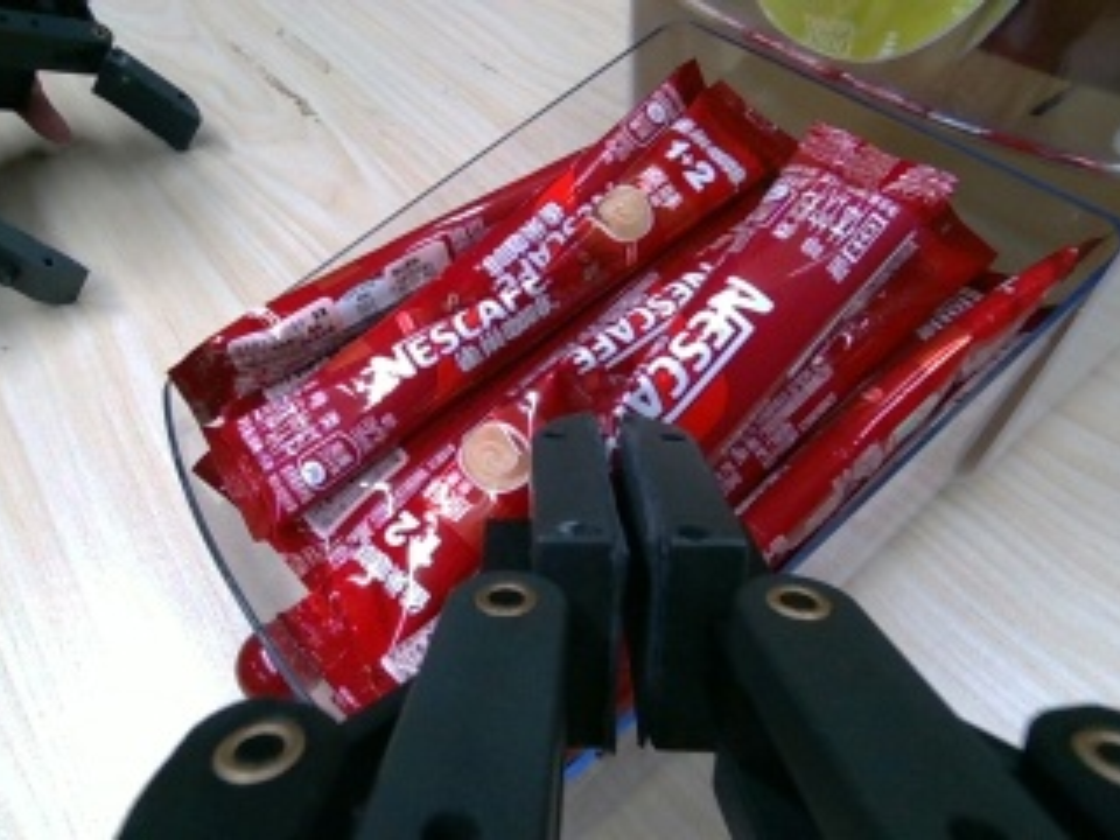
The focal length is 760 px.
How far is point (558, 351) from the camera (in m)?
0.17
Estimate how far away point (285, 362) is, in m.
0.17
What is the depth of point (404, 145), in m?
0.32
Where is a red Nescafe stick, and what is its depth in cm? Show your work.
Location: (845, 453)
Edges: (891, 361), (935, 407)
Span in the image = √((935 - 891)² + (407 - 361)²) = 64 px
True span ≈ 1.1 cm
Distance = focal length · true span / span in the image = 760 · 1.1 / 64 = 13.1 cm
